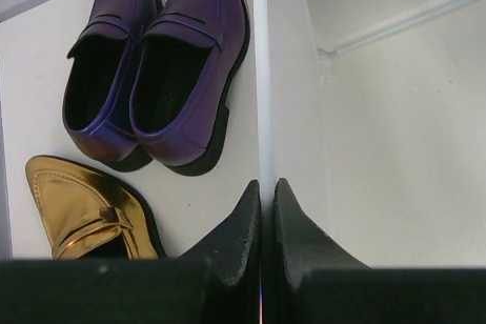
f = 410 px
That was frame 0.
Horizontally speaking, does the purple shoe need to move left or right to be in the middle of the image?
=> right
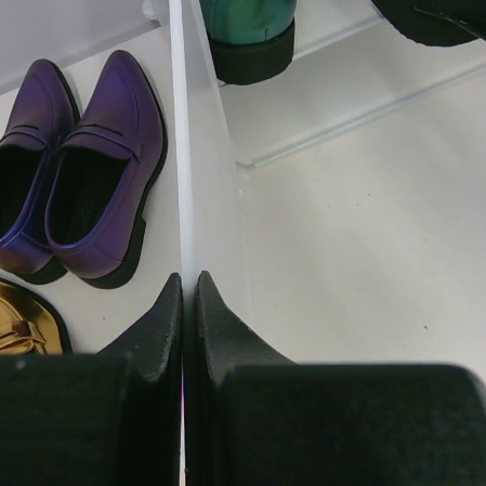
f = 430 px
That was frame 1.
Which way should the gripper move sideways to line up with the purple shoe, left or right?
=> left
